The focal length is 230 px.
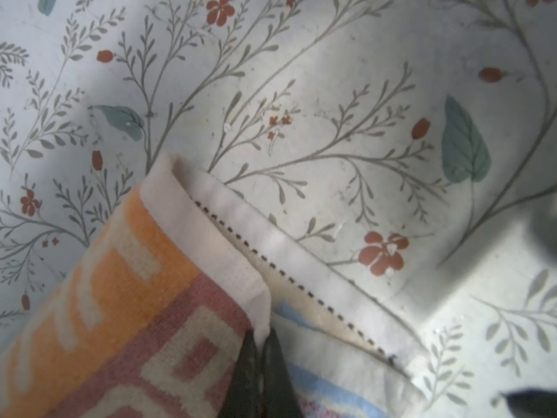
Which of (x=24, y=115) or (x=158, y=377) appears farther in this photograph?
(x=24, y=115)

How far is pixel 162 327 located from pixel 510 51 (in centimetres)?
17.0

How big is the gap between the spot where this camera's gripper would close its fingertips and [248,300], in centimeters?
1.6

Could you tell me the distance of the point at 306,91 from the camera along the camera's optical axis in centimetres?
10.5

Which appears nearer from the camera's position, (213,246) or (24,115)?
(213,246)

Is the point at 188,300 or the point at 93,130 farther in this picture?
the point at 93,130

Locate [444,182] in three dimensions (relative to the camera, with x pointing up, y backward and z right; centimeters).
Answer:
(1.0, -10.0, 6.6)

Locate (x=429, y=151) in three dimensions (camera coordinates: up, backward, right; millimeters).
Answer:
(22, -100, 60)

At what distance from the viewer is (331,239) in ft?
0.34

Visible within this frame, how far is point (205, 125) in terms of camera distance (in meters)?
0.11

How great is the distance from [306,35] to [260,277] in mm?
101

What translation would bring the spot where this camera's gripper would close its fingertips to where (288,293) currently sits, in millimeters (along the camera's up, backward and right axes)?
(17, -9, 13)

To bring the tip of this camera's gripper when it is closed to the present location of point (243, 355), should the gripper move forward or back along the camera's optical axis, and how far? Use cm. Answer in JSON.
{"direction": "back", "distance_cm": 1.7}

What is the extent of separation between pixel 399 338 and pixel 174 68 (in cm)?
15.1

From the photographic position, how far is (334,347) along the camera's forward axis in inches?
3.89

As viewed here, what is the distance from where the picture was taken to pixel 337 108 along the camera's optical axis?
0.10m

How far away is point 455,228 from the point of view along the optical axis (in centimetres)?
9.9

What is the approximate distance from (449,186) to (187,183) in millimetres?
111

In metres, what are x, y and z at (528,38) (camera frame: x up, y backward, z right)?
(0.061, -0.098, 0.094)

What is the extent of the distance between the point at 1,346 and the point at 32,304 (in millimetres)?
31

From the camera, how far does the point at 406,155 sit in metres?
0.10

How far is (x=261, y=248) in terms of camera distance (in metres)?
0.10

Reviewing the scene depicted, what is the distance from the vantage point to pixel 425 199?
0.10m

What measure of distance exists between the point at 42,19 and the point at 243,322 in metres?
0.18

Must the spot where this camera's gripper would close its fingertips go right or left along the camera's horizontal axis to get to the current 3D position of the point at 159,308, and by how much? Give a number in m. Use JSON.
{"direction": "left", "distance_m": 0.040}
